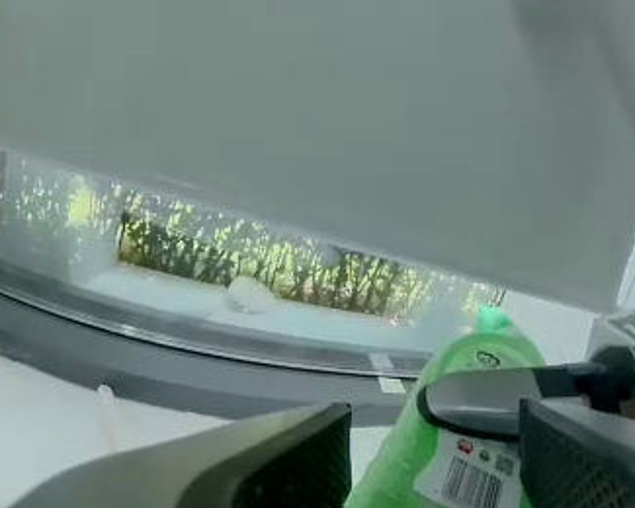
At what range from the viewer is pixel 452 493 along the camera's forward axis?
9.6cm

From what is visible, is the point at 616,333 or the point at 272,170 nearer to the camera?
the point at 616,333

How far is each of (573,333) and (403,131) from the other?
0.44 meters

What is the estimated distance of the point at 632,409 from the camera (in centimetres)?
8.8

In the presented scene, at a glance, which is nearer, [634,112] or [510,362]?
[510,362]

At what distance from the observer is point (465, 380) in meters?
0.13

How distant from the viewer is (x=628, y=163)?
0.30m

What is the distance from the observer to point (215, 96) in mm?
435

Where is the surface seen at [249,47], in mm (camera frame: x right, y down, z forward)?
(-119, -295, 409)

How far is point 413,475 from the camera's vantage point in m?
0.11

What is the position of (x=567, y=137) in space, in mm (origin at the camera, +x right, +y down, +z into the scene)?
(387, -204, 344)

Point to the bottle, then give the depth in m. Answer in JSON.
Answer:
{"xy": [448, 493], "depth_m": 0.096}

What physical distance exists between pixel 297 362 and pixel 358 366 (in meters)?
0.08

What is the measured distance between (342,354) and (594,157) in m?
0.52

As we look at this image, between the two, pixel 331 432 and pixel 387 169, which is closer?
pixel 331 432

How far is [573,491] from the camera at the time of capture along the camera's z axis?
0.04m

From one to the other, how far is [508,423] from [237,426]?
0.12m

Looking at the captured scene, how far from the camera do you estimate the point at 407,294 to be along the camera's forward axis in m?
0.52
